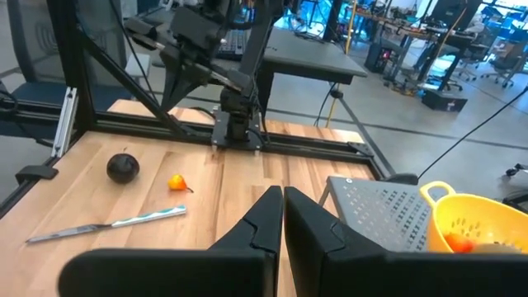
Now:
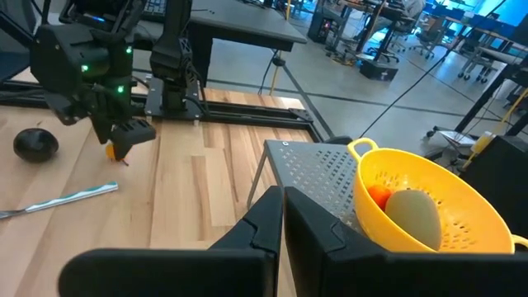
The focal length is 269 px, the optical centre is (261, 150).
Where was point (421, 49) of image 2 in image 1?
[497, 77]
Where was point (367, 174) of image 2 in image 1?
[442, 220]
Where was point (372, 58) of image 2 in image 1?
[436, 87]
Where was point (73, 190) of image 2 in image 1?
[148, 211]
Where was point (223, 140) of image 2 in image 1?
[282, 171]
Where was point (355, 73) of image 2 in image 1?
[416, 104]
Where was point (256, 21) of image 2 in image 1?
[316, 56]
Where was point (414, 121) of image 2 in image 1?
[490, 157]
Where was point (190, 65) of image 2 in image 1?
[256, 100]
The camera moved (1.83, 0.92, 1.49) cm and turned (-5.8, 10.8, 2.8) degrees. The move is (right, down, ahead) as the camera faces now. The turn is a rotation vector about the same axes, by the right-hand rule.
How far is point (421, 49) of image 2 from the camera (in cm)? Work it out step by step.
Same point in image 1: (497, 77)
Lens distortion: small
Without the rotation = (497, 77) rotated by (5.8, -10.8, -2.8) degrees = (421, 49)
Parallax in x = 421 - 421 = 0 px, too small to triangulate
Estimated depth: about 564.9 cm
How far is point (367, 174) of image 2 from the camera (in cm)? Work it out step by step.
Same point in image 1: (442, 220)
Lens distortion: small
Without the rotation = (442, 220) rotated by (5.8, -10.8, -2.8) degrees = (376, 179)
Parallax in x = 376 - 367 = 9 px, too small to triangulate
Estimated depth: about 31.4 cm
